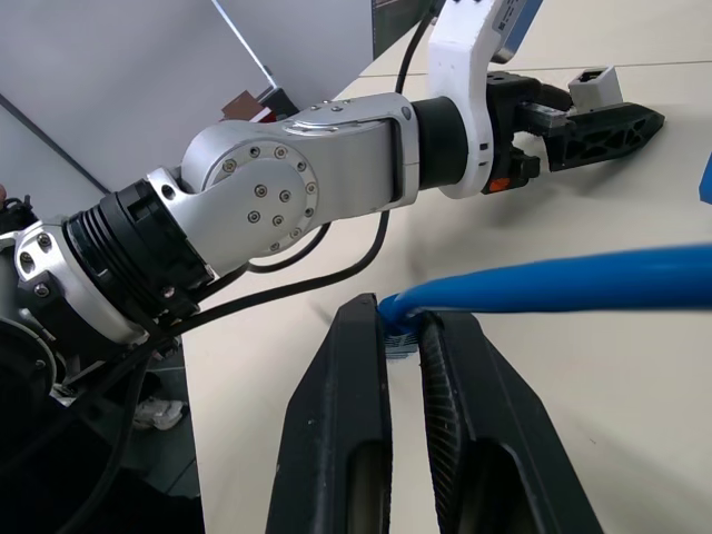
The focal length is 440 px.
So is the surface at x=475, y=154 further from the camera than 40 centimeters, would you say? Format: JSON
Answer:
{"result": false}
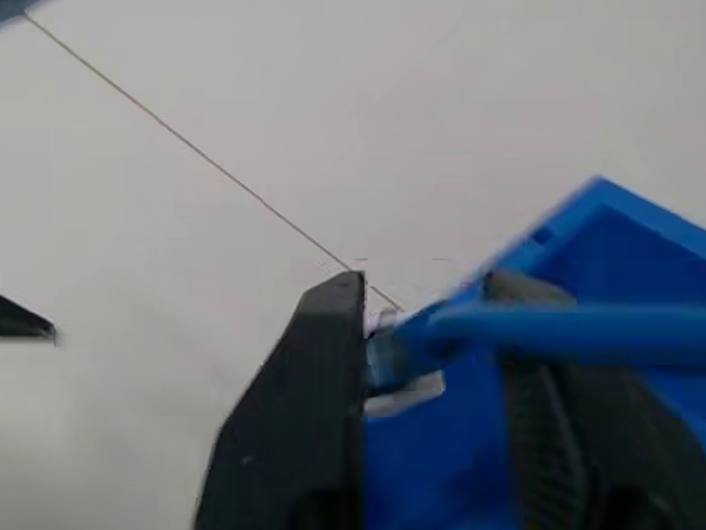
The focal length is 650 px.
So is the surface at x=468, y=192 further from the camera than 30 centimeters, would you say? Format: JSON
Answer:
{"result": true}
